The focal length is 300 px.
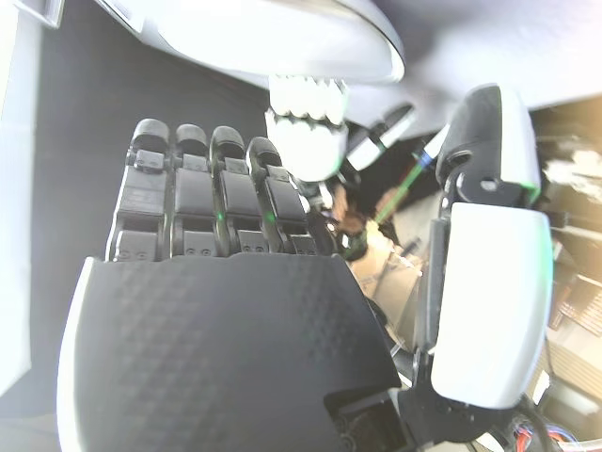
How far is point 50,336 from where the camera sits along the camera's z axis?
624 mm

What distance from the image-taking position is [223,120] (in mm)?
802
